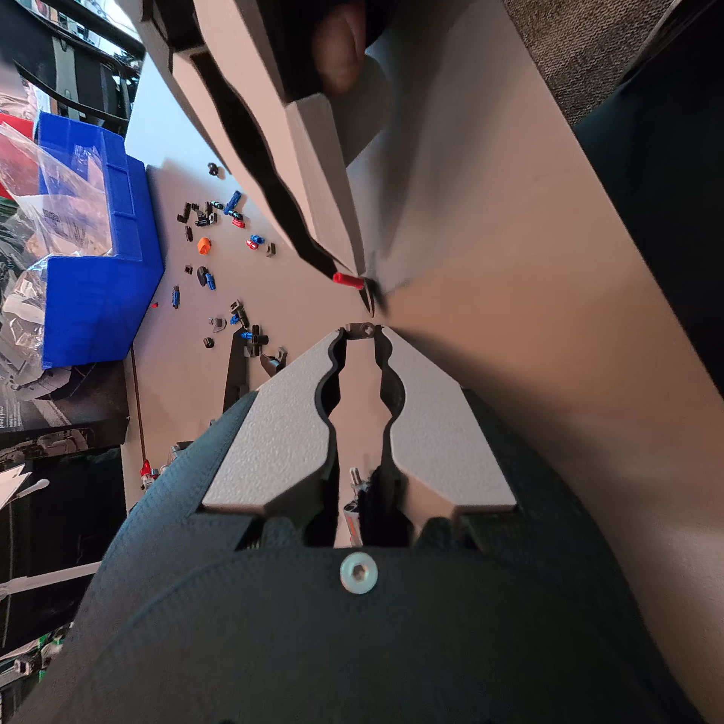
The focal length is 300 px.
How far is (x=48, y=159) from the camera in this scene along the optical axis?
35.9 cm

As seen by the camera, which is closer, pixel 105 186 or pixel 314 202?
pixel 314 202

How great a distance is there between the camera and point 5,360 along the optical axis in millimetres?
451

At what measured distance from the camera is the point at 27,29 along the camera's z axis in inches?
58.41

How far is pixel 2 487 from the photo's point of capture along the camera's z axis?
32.3 cm

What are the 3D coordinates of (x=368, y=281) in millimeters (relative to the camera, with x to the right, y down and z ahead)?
(3, -42, 159)

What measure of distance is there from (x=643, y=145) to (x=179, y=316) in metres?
0.40

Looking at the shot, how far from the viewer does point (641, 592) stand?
90 millimetres

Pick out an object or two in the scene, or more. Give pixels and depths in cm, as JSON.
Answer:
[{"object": "small dark grey connector", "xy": [366, 330], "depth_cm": 14.9}, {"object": "red pin", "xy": [347, 280], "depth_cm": 14.2}, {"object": "blue bin", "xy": [98, 274], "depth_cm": 34.3}]

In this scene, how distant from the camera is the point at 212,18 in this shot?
0.289 feet

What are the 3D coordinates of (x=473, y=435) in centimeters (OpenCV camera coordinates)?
(2.9, 1.9, 7.9)

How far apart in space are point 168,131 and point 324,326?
1.229ft

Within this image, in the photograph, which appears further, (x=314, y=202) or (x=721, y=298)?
(x=314, y=202)

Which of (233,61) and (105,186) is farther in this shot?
(105,186)

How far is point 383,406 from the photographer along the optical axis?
0.505ft

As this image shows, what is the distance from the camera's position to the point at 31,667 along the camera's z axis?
1.13 m

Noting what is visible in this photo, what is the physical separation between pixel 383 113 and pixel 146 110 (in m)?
0.50

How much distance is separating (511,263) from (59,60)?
105.37 inches
